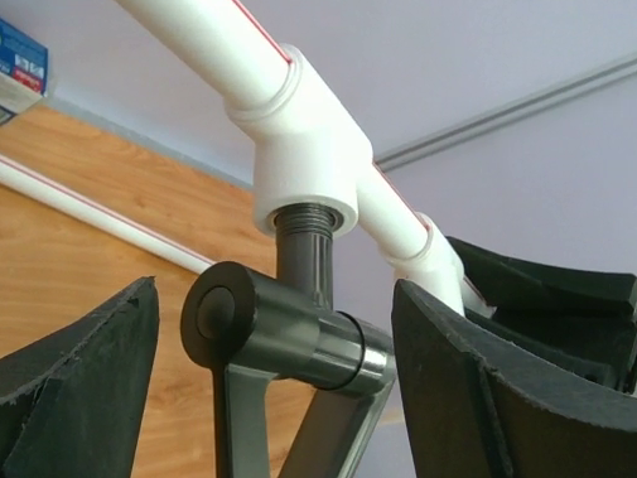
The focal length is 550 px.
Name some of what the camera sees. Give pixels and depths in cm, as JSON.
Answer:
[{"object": "dark faucet", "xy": [297, 343], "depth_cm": 15.4}]

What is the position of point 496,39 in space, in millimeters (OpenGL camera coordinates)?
(246, 277, -765)

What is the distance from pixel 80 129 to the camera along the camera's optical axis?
643 mm

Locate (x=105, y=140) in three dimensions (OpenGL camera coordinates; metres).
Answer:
(-0.275, 0.127, -0.679)

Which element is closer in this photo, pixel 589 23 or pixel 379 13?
pixel 379 13

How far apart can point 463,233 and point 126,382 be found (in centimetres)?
93.4

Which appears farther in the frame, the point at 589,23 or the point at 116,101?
the point at 589,23

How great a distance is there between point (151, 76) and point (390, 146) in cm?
50.0

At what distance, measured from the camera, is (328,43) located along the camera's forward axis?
681 mm

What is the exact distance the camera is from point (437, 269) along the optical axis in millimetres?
303

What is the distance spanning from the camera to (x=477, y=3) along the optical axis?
677 mm

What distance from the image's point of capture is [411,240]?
0.937 ft

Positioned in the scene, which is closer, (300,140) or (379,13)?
(300,140)

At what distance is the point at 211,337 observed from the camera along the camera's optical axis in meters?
0.15

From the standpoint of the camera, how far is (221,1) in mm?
150

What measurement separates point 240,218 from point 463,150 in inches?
16.95

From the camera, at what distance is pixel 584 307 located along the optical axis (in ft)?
1.18

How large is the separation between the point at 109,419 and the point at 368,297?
0.96m
